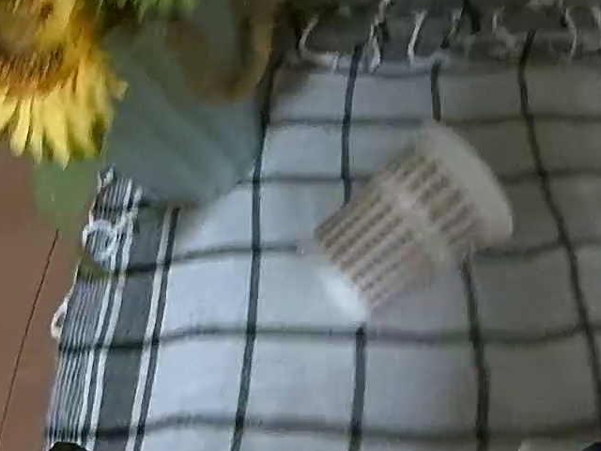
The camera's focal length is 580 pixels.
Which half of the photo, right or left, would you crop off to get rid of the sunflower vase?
Left.
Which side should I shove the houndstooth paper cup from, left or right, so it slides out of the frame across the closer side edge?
Left.
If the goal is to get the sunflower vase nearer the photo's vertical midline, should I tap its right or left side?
Left.
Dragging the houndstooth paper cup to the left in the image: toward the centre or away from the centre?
Toward the centre.
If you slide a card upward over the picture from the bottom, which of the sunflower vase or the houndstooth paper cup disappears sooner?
The houndstooth paper cup.
